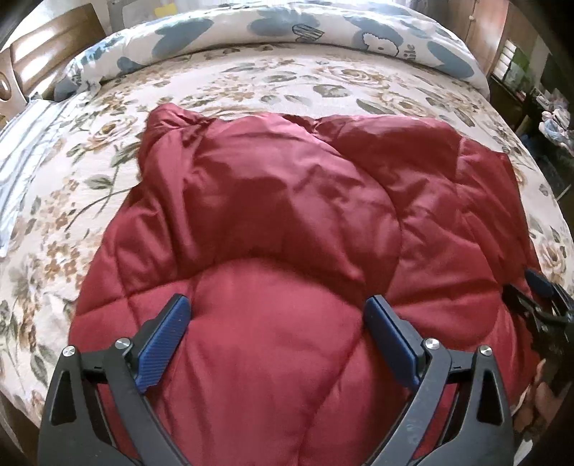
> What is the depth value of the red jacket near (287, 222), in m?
I'd say 0.111 m.
